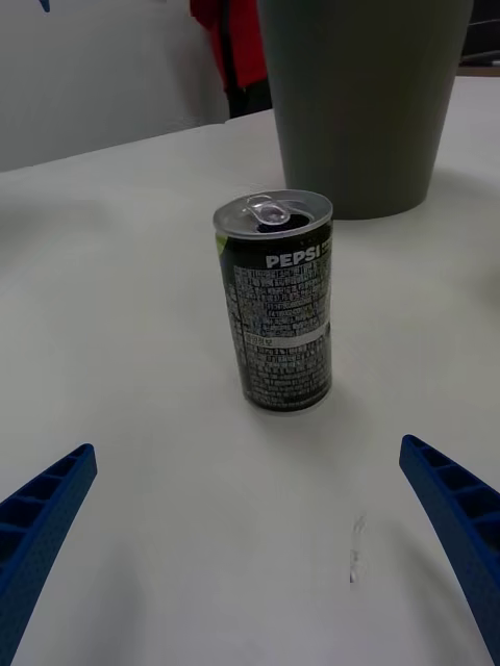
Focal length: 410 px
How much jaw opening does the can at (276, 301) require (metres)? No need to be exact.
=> 0.05 metres
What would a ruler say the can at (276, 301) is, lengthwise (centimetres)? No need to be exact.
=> 11 centimetres
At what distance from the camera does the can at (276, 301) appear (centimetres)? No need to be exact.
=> 18 centimetres
